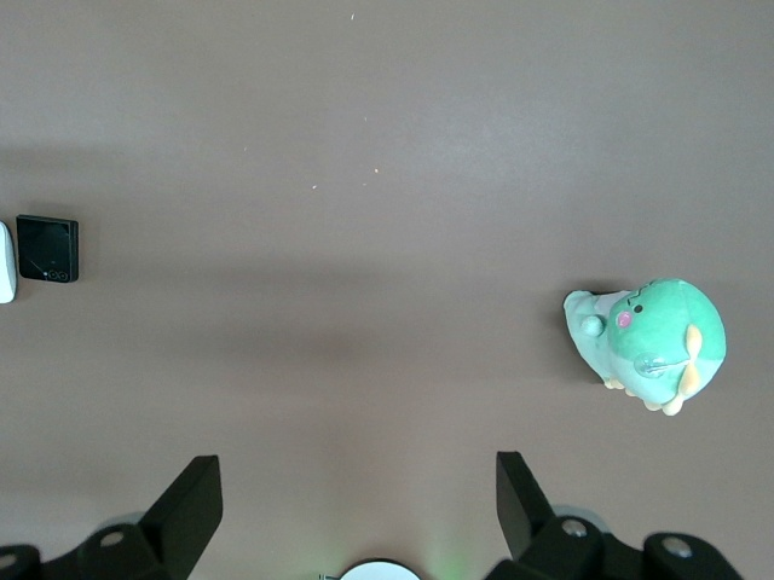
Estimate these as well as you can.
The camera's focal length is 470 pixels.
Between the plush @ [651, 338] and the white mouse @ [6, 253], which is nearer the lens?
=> I'd say the plush.
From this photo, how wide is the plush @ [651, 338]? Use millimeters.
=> I'd put it at 159mm.
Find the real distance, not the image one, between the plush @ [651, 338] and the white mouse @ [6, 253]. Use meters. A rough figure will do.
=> 0.77m
